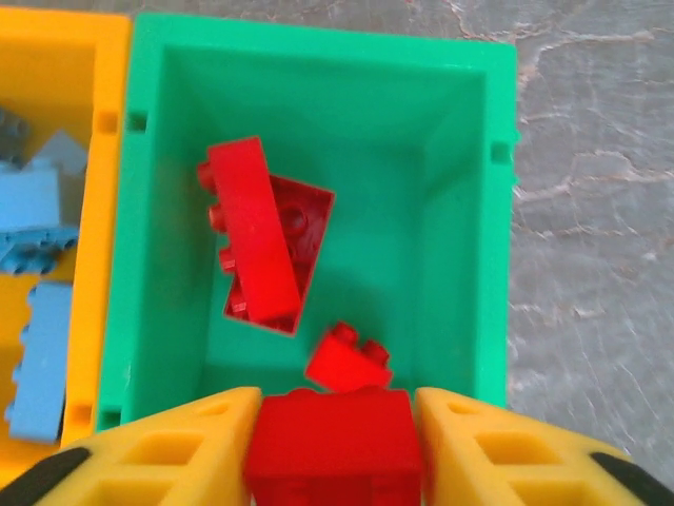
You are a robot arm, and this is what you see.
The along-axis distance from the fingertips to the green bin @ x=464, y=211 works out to 6.4 centimeters.
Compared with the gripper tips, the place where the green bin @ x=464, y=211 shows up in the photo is higher.
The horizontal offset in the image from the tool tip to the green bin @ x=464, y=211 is 4.3 centimeters right.
